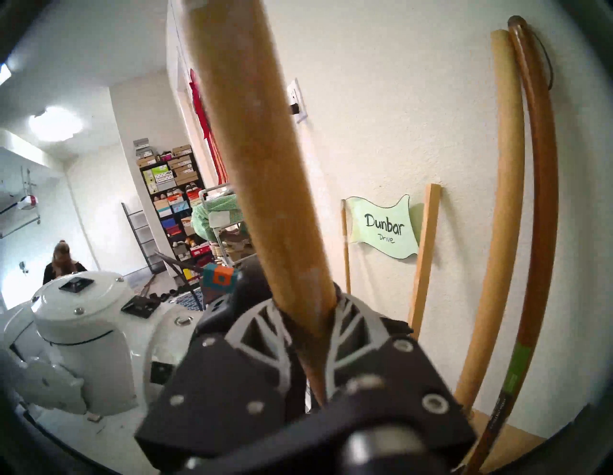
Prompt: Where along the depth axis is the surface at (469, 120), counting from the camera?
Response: About 32.9 cm from the camera.

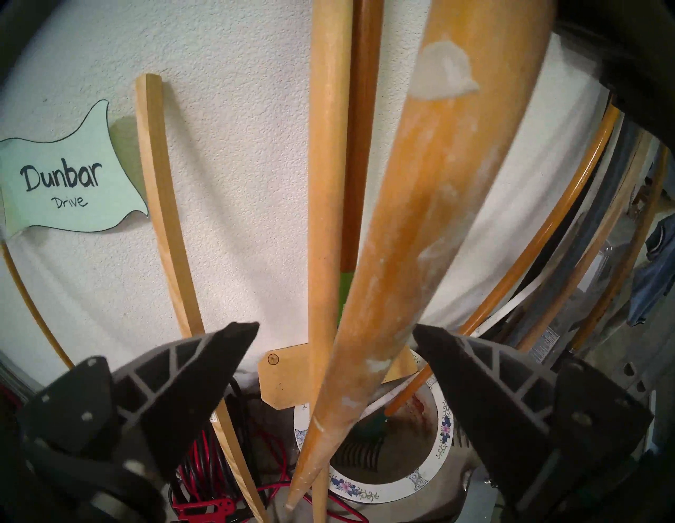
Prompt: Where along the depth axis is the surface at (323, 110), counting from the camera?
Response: About 15.5 cm from the camera.

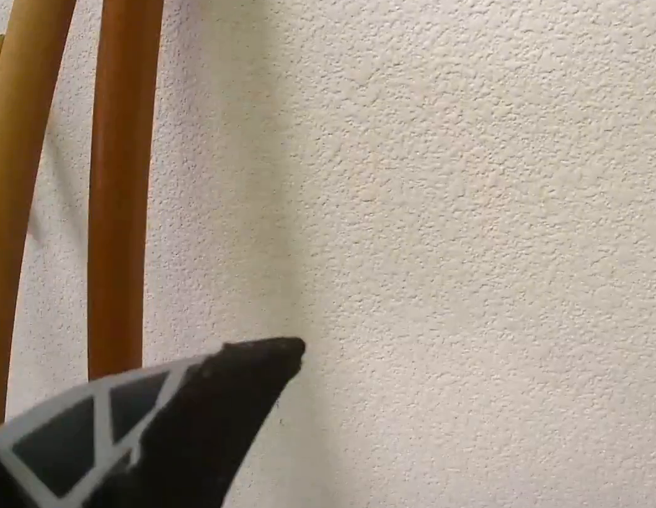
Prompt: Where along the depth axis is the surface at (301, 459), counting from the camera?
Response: About 49.3 cm from the camera.

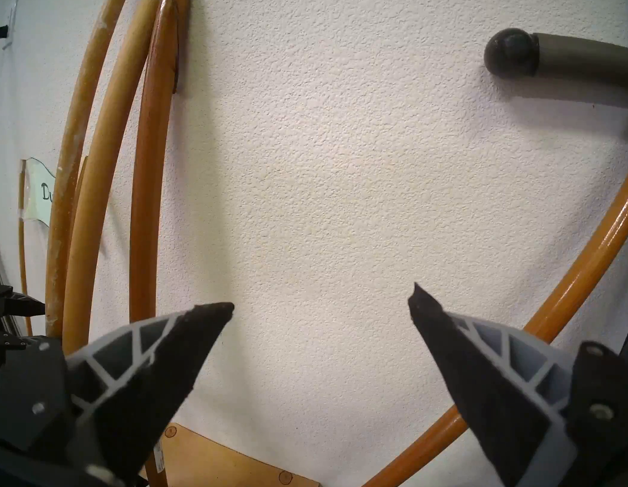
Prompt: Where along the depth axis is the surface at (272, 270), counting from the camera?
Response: About 37.6 cm from the camera.

